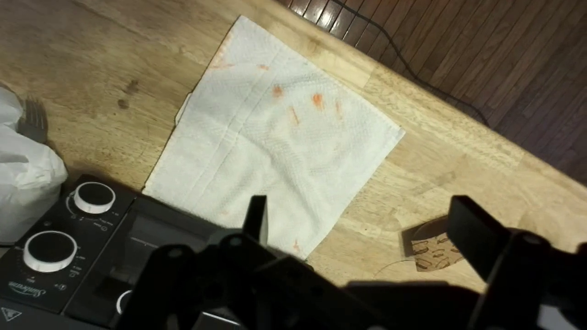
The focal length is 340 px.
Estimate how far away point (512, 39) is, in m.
1.359
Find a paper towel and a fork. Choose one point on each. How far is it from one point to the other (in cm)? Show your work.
Paper towel: pixel (280, 136), depth ~ 46.7 cm
Fork: pixel (33, 125), depth ~ 43.3 cm
Offset across the image ~ 31.5 cm
Depth offset = 46.7 - 43.3 = 3.4 cm
Straight-line distance = sqrt(offset across the image**2 + depth offset**2) = sqrt(31.5**2 + 3.4**2) = 31.7 cm
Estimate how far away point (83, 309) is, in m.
0.321
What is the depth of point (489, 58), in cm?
137.9
